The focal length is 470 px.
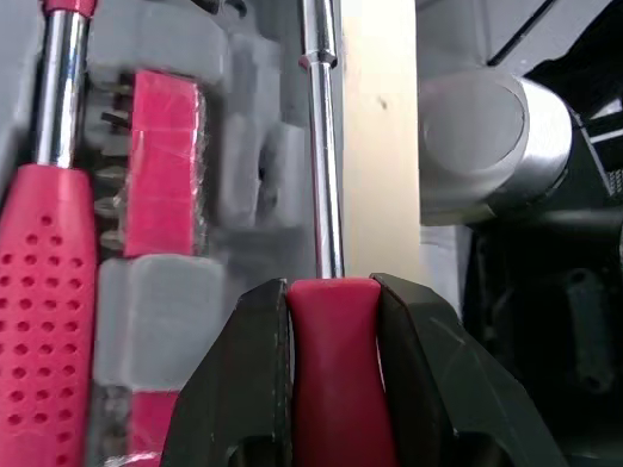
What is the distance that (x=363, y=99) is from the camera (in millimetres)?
155

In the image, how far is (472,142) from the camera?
264 millimetres

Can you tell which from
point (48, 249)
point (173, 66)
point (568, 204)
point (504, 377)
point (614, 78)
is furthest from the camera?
point (614, 78)

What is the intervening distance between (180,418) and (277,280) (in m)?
0.04

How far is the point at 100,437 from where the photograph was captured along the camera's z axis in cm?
9.8

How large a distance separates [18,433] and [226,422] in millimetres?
56

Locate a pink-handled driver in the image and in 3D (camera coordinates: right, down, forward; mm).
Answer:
[22, 317], at (-59, 17, 92)

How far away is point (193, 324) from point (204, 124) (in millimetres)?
50

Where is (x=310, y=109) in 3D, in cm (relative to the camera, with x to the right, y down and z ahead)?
(0.0, -2.9, 11.1)

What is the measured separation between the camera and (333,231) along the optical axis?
10.4 centimetres

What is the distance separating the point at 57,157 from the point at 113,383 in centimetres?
5.2

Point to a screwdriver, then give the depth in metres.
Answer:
(334, 437), 0.078 metres

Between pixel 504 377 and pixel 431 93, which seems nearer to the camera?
pixel 504 377

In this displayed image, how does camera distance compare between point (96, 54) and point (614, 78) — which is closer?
point (96, 54)

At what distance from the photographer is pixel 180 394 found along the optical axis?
0.07 metres

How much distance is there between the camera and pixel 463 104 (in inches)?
10.52

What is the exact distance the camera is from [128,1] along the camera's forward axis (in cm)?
11.9

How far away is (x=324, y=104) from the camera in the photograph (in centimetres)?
11.0

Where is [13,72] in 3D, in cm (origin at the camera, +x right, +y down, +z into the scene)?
(-6.7, -3.7, 10.3)
